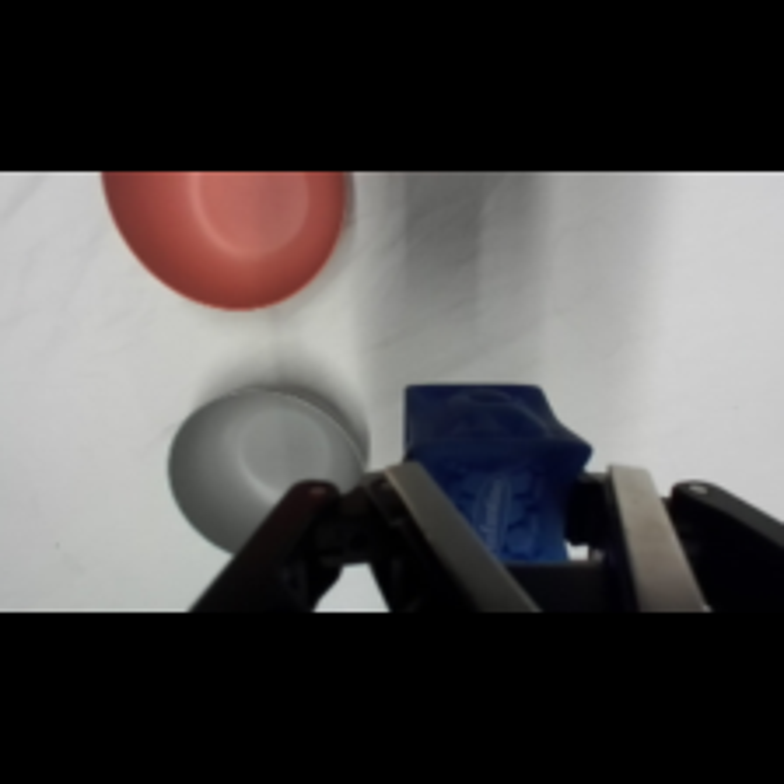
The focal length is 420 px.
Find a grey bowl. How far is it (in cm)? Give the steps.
Position in the image: (239, 456)
Edges: (181, 500), (331, 418)
Apparent span = sqrt((331 - 181)^2 + (500 - 418)^2) = 171 px
Real span ≈ 15.4 cm
Depth = focal length * real span / apparent span = 420 * 15.4 / 171 = 37.8 cm
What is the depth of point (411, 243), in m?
0.356
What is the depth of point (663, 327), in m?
0.373
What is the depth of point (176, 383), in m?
0.402
